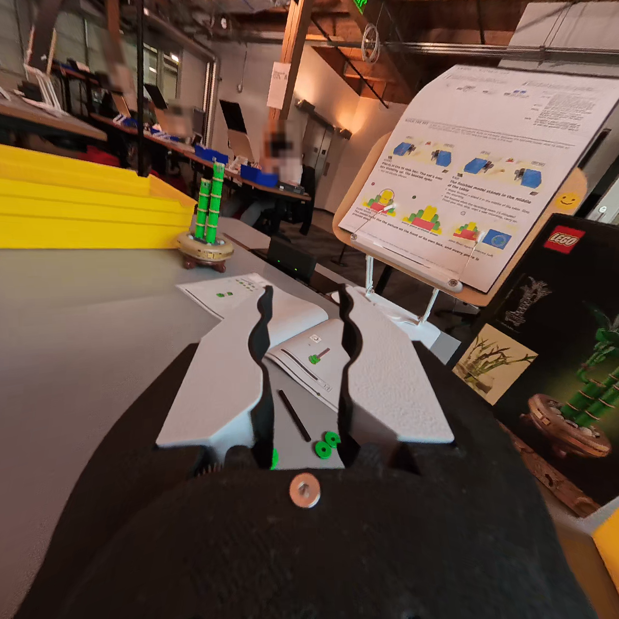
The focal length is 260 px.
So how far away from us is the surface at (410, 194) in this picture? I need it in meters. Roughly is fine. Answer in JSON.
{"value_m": 0.47}

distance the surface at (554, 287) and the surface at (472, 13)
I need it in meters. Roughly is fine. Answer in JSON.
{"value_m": 5.53}

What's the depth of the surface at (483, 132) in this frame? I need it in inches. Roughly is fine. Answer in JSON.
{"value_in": 17}

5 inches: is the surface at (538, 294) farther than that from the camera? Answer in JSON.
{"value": true}

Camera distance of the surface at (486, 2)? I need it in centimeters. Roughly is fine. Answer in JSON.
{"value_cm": 327}

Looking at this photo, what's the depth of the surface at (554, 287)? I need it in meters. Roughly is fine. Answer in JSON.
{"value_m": 0.29}

